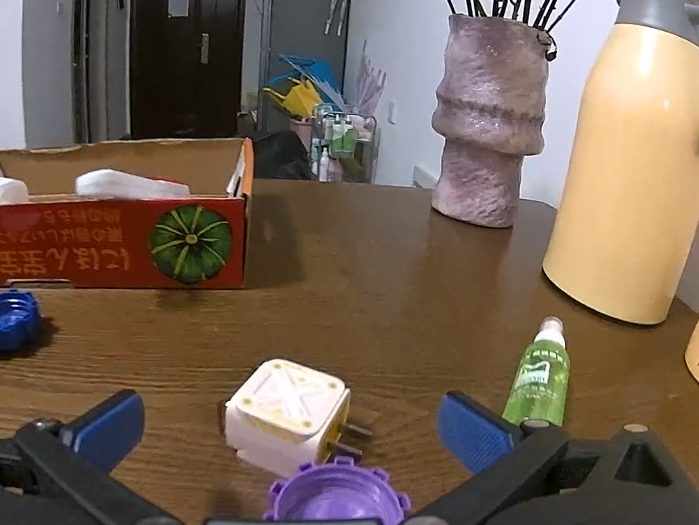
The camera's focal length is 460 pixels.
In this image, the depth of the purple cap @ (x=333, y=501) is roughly 0.15 metres.
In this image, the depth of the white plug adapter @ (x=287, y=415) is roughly 0.18 metres.
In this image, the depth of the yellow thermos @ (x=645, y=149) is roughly 0.27 metres.
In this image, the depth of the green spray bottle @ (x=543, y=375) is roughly 0.21 metres.
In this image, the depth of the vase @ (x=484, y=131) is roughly 0.44 metres.
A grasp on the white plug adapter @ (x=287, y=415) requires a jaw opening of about 0.05 metres.
